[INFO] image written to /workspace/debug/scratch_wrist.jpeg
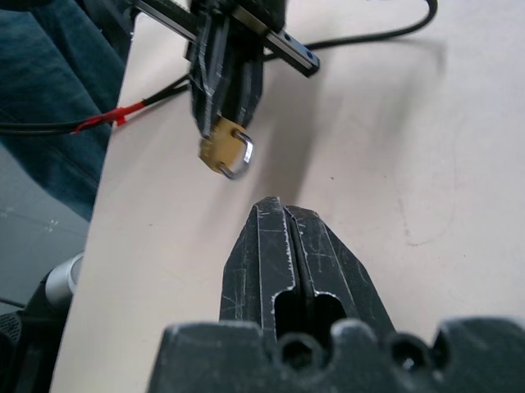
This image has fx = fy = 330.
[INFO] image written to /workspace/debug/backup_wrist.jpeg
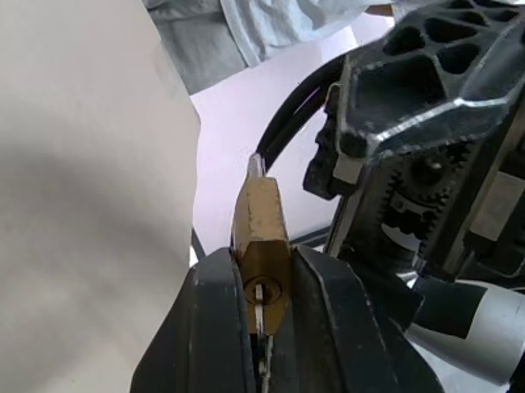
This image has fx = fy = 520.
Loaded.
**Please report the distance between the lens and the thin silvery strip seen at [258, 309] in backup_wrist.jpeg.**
Around 10.3 cm

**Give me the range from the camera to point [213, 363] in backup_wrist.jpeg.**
Around 6.4 cm

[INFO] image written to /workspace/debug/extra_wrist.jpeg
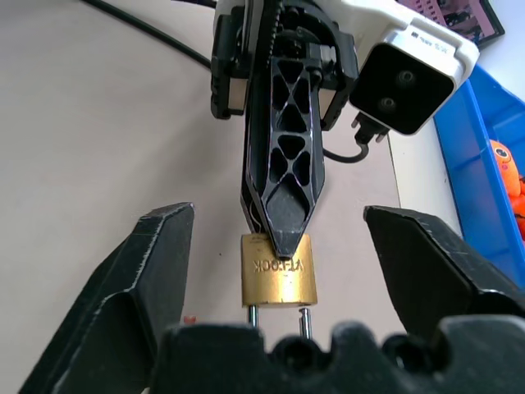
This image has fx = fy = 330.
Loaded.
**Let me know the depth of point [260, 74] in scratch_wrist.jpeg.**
Around 18.4 cm

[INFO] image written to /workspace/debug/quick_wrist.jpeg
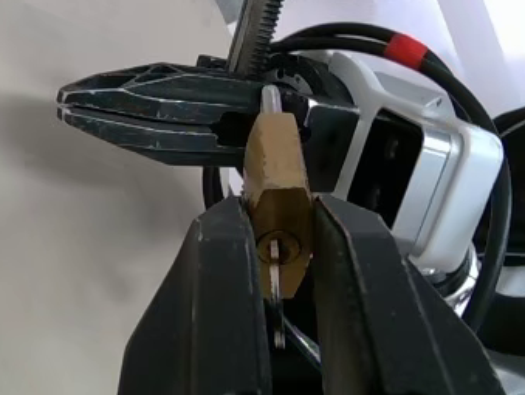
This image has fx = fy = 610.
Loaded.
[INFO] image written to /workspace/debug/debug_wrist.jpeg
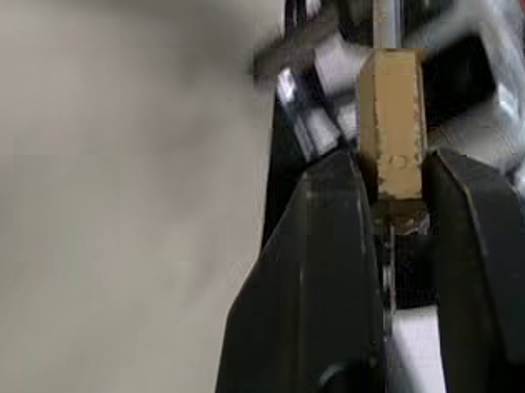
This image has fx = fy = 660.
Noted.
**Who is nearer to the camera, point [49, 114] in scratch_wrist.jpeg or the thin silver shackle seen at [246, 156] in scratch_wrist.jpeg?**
The thin silver shackle seen at [246, 156] in scratch_wrist.jpeg

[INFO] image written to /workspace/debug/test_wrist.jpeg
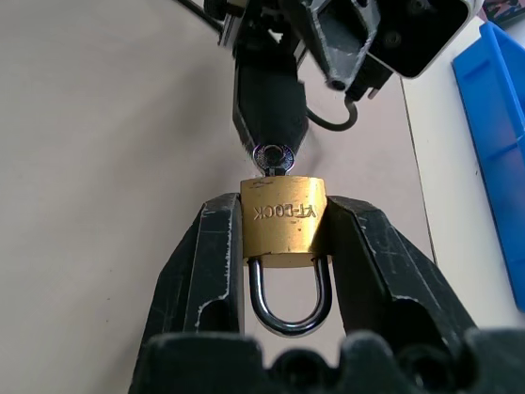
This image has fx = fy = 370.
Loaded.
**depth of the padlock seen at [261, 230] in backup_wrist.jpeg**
Around 9.9 cm

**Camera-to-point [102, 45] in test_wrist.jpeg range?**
Around 22.1 cm

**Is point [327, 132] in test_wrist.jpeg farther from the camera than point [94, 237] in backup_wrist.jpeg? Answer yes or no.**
Yes

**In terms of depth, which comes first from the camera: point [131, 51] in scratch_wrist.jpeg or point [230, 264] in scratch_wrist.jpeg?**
Point [230, 264] in scratch_wrist.jpeg

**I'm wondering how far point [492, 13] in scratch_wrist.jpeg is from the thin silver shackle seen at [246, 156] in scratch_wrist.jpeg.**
Around 20.1 cm

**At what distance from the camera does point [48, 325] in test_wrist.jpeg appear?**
Around 15.4 cm

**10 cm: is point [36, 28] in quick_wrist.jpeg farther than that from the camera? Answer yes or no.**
Yes

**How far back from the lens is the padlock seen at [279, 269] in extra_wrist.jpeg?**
Around 11.3 cm

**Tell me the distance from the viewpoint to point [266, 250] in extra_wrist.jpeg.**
Around 11.6 cm

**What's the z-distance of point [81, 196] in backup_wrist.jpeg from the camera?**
Around 26.0 cm

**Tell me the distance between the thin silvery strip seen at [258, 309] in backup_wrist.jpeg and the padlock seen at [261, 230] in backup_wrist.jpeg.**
Around 1.7 cm

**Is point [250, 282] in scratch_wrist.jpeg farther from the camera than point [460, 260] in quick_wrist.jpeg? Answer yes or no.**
No

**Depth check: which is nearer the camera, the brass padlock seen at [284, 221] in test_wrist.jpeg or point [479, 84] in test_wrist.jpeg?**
The brass padlock seen at [284, 221] in test_wrist.jpeg

